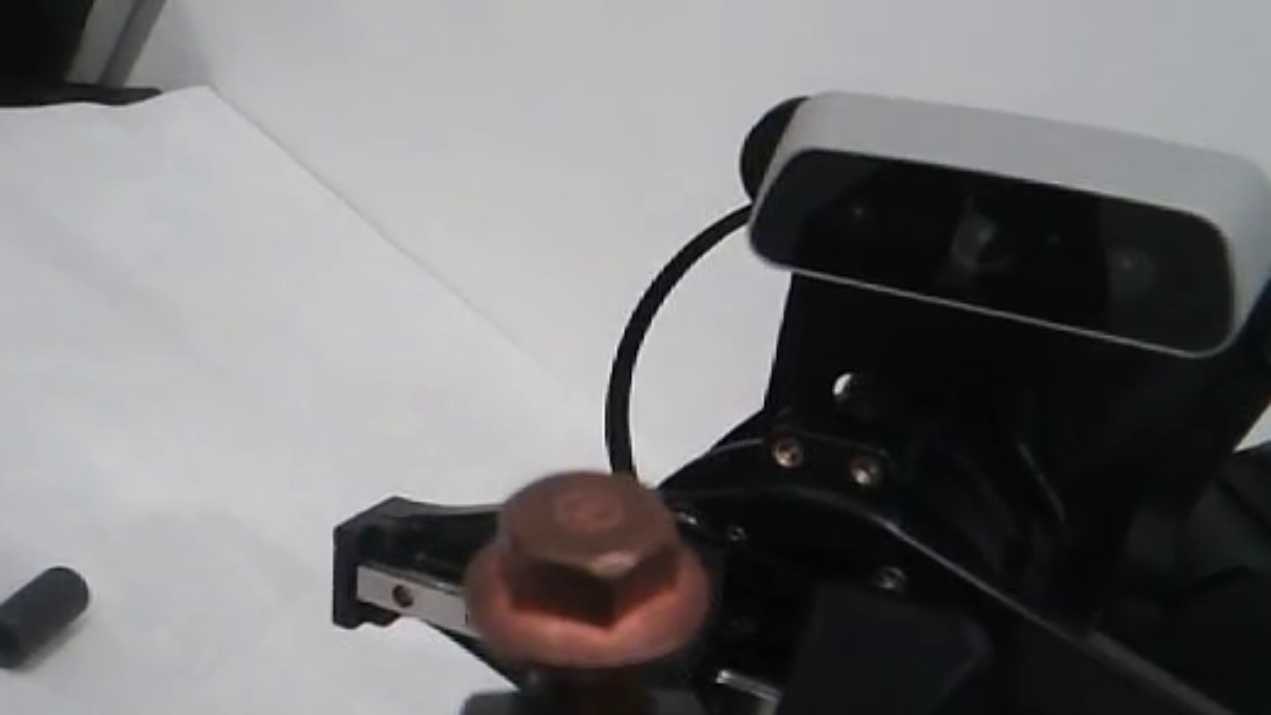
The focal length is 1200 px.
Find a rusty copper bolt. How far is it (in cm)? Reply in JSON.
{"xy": [584, 581], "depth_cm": 8.9}
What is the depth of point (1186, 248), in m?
0.15
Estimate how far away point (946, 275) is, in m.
0.17
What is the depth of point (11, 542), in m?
0.40
